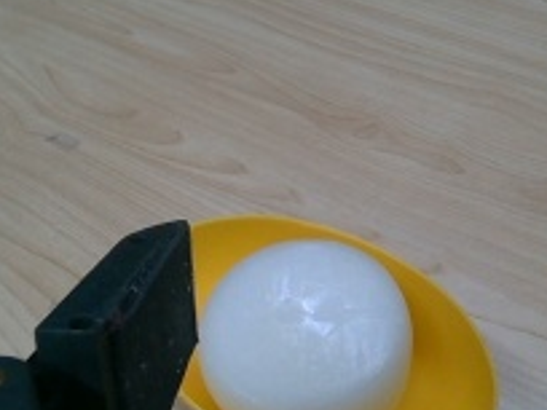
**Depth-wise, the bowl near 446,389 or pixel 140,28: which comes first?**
I'd say the bowl near 446,389.

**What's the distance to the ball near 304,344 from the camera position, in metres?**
0.164 metres or so.

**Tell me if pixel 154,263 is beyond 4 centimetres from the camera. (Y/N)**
Y.

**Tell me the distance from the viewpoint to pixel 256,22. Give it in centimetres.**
I'd say 41.1 centimetres.

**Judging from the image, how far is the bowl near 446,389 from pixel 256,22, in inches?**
It's about 12.1 inches.

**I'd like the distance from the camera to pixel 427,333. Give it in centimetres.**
I'd say 18.3 centimetres.

